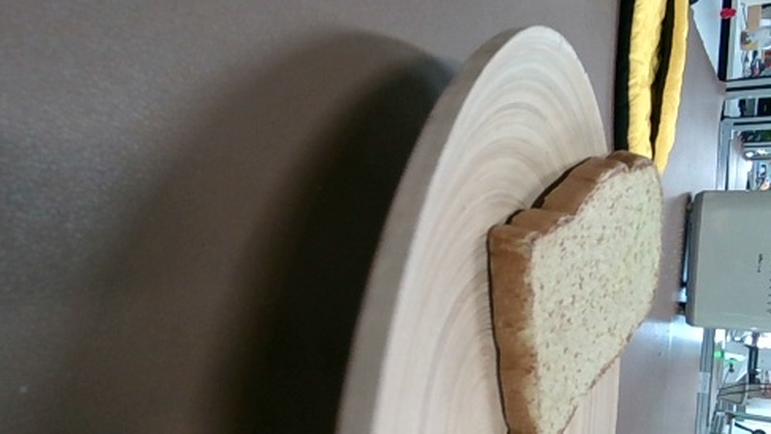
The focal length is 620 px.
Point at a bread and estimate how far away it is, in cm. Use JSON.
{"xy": [572, 258], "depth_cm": 26.2}
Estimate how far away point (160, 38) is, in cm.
13.4
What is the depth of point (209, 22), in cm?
14.5
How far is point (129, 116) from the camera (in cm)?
12.9
